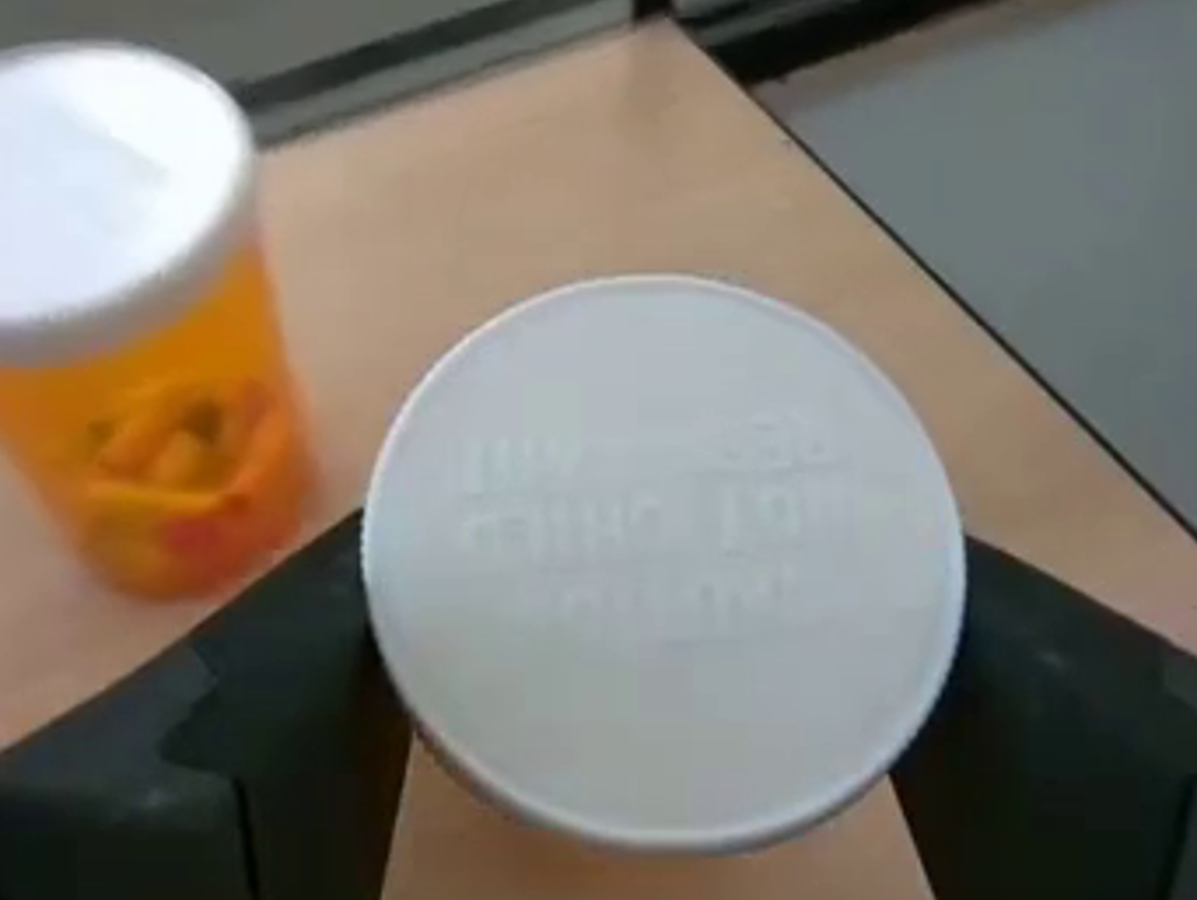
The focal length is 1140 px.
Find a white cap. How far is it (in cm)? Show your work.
Position in the image: (670, 569)
Edge pixels: (365, 563), (964, 563)
Size in pixels = 964 − 365 = 599 px
Physical size ≈ 4.2 cm
Depth = focal length × physical size / size in pixels = 1140 × 4.2 / 599 = 8.0 cm
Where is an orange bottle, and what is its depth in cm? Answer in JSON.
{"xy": [40, 222], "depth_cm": 12.0}
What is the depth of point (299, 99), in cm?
158.4
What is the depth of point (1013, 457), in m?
0.175
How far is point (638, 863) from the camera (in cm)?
14.0
